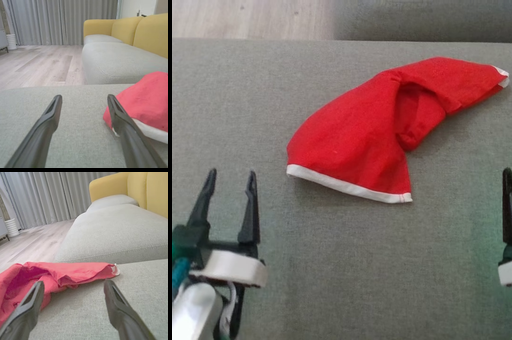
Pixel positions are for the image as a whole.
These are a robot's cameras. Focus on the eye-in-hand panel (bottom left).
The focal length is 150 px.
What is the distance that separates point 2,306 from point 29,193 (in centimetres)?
376.3

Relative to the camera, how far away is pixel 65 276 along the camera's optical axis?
247 millimetres

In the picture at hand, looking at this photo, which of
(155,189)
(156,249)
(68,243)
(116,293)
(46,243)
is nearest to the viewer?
(116,293)

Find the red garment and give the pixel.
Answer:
(5, 294)

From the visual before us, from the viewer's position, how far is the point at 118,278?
0.993 feet

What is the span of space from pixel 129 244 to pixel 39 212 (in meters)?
3.43

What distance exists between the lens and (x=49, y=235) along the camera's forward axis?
8.341 ft

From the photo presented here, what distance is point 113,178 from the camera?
8.190ft

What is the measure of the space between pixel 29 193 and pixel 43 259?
8.360 ft

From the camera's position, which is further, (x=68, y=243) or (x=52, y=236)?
(x=52, y=236)

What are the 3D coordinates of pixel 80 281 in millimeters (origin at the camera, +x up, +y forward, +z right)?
(-48, 273, -6)

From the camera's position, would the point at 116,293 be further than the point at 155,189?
No

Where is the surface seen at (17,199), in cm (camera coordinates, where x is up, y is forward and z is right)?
(132.9, 355.0, -156.9)

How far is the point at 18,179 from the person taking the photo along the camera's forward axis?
338.8 cm

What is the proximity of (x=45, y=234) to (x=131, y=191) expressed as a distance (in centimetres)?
150.1

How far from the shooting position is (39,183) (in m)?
3.38

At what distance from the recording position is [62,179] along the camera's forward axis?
3.31 meters

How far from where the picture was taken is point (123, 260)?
21.37 inches
